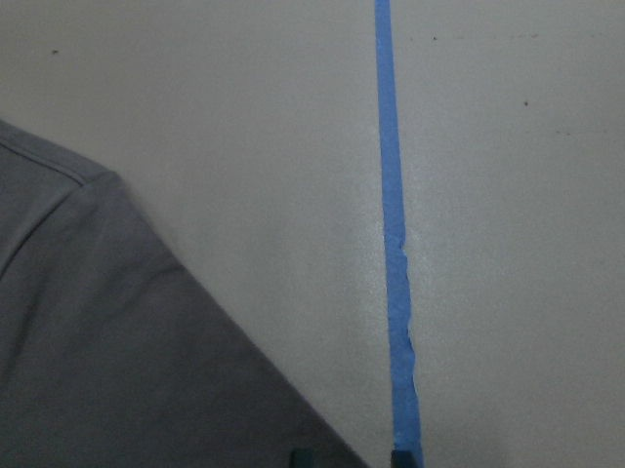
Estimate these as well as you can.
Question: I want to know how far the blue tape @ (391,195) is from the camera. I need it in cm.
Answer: 22.3

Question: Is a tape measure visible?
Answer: No

